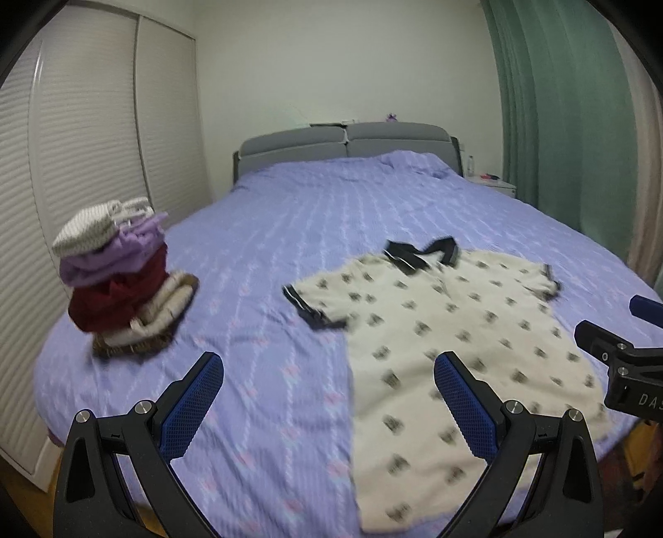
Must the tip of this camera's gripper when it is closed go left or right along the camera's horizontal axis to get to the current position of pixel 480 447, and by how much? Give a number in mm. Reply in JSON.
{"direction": "right", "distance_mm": 51}

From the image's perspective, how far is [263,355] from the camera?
329 millimetres

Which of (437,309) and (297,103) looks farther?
(297,103)

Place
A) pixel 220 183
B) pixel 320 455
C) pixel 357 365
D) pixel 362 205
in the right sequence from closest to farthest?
pixel 320 455 → pixel 357 365 → pixel 362 205 → pixel 220 183

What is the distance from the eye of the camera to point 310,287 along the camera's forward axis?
0.435m

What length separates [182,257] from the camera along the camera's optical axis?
0.623 m

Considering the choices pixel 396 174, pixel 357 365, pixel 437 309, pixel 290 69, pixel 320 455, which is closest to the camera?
pixel 320 455

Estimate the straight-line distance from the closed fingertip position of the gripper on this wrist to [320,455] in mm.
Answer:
171

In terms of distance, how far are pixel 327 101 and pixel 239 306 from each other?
7.048 ft

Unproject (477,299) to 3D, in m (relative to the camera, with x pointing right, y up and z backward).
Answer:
(0.244, -0.029, -0.366)

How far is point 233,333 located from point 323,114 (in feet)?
7.107

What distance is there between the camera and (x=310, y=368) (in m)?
0.307

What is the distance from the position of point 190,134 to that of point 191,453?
2.468m

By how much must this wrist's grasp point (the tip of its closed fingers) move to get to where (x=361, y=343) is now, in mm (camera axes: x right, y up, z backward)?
(44, -46, -193)

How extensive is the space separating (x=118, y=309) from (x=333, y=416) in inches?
13.55

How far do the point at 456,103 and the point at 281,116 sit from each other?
5.262ft

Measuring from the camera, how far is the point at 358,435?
9.02 inches

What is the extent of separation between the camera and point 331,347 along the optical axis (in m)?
0.326

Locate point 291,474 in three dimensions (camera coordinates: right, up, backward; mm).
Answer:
(-38, -196, -202)

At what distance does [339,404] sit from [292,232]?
49.4cm

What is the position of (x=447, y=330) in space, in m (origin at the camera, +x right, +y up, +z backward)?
(0.163, -0.067, -0.319)

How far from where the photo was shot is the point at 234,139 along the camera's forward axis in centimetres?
201.1

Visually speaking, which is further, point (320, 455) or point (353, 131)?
point (353, 131)

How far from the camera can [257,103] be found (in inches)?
72.32

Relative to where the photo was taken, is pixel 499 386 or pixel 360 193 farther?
pixel 360 193

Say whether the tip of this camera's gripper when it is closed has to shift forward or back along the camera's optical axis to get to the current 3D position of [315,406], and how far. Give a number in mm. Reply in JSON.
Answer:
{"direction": "forward", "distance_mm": 137}

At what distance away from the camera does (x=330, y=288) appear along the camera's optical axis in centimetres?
43.0
